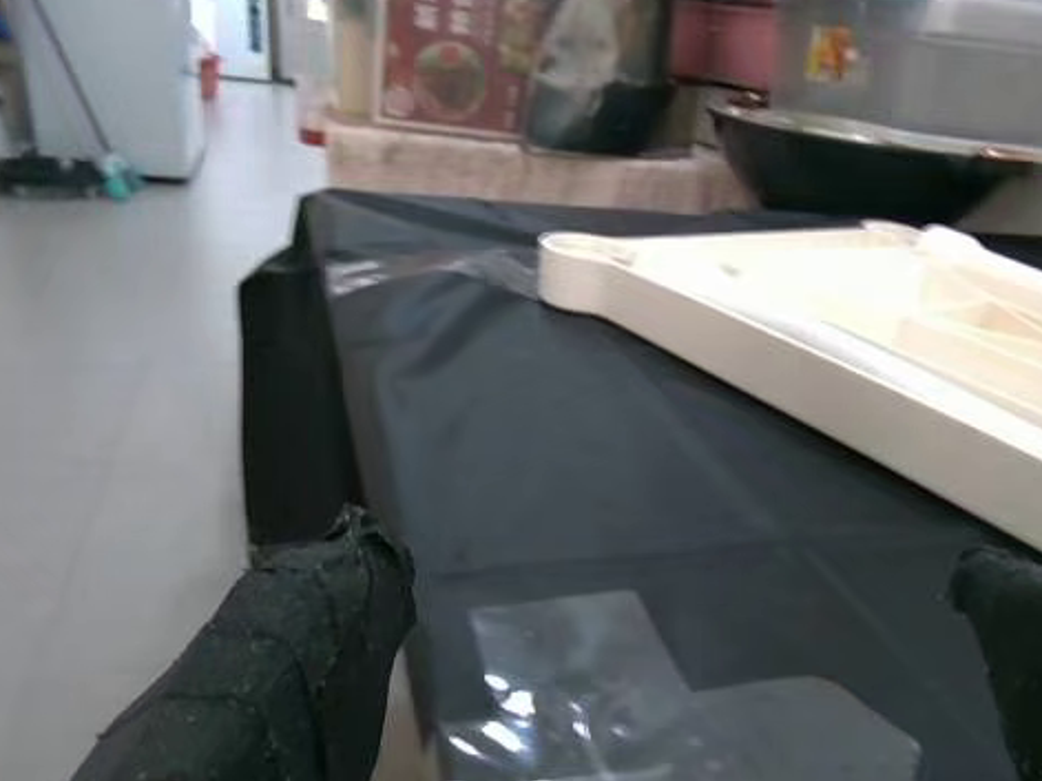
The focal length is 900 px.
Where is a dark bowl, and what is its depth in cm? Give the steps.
Pixel: (786, 153)
Endpoints: (723, 149), (982, 197)
Span in the image = sqrt((982 - 723)^2 + (197 - 149)^2) = 263 px
True span: about 27.1 cm
Depth = focal length * true span / span in the image = 900 * 27.1 / 263 = 92.7 cm
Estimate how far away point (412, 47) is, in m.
1.025
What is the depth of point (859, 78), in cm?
88.2
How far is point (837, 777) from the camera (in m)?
0.229
